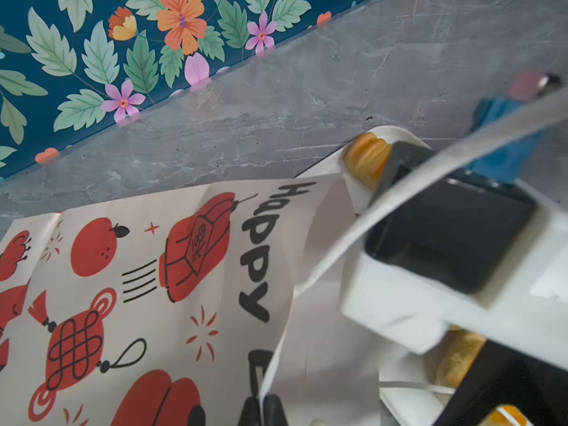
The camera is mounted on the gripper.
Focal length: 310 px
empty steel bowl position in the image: not visible
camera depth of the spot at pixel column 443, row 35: 52.1 centimeters
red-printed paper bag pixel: column 106, row 301
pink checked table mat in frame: NO
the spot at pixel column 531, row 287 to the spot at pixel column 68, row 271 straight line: 24.7 centimeters
